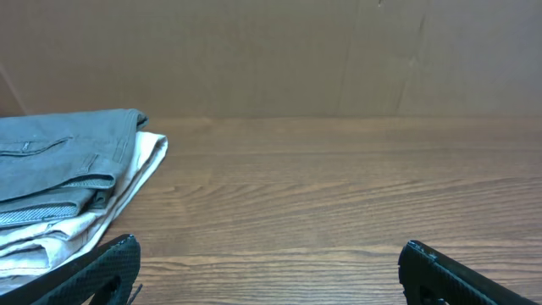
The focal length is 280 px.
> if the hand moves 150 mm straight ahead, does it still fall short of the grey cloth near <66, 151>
yes
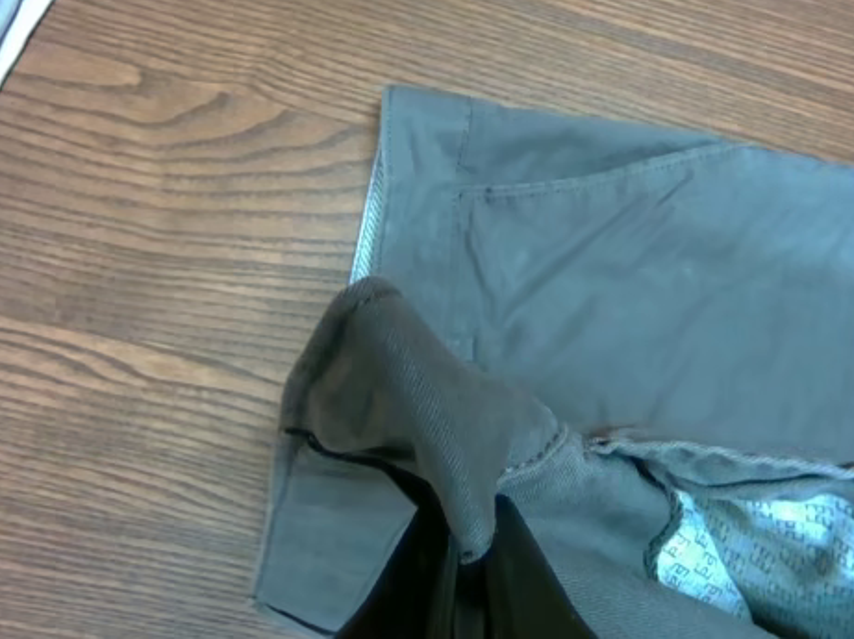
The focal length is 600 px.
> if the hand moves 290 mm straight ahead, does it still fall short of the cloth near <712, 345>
no
